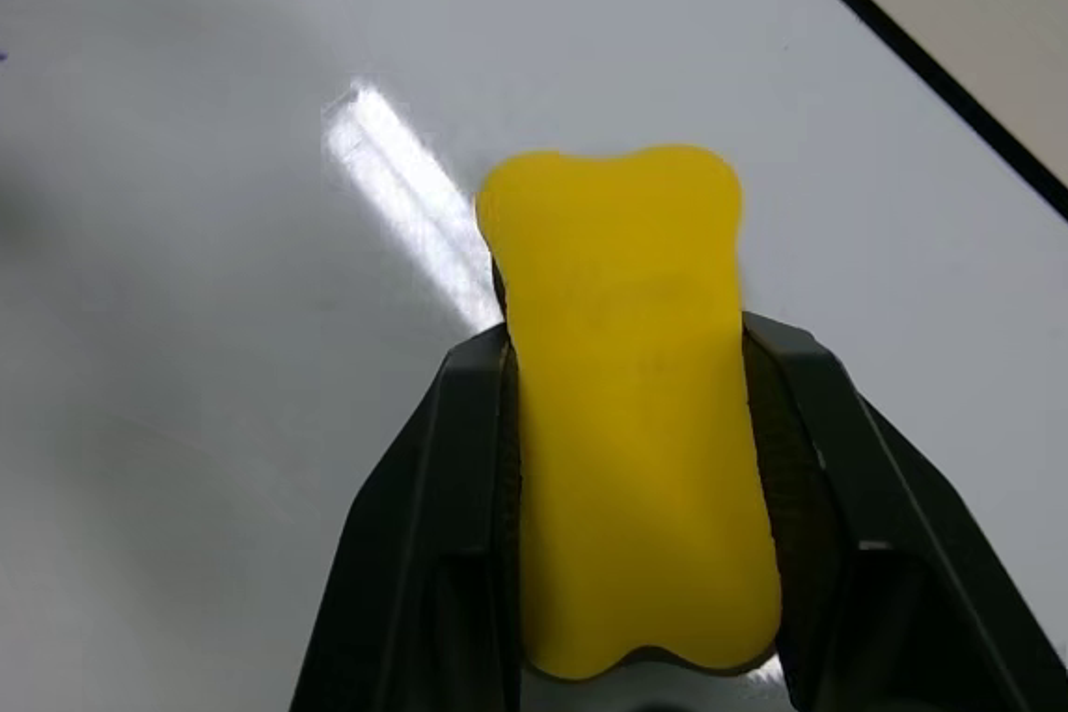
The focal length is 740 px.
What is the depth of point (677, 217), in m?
0.10
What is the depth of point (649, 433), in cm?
8.3
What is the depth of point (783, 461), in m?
0.07
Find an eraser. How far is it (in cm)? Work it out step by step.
Location: (632, 396)
Endpoints: (604, 159), (653, 646)
Span in pixels = √((653 - 604)² + (646 - 159)²) = 489 px
True span ≈ 6.0 cm
Depth = focal length × true span / span in pixels = 740 × 6.0 / 489 = 9.1 cm
